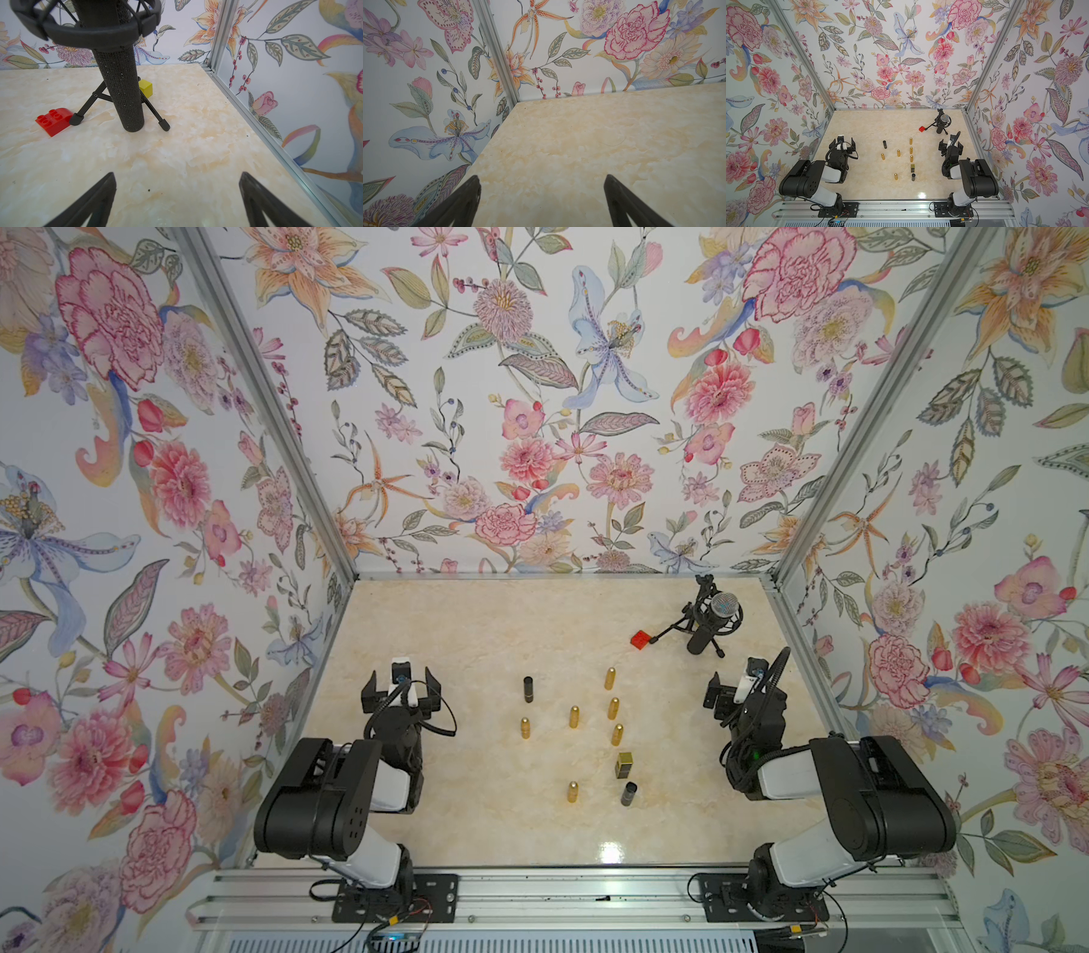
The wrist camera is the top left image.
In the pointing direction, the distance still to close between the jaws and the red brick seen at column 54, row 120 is 11.6 centimetres.
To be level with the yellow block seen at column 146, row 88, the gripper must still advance 21.4 centimetres.
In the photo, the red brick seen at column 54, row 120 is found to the left of the gripper.
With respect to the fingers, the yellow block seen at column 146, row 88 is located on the left.
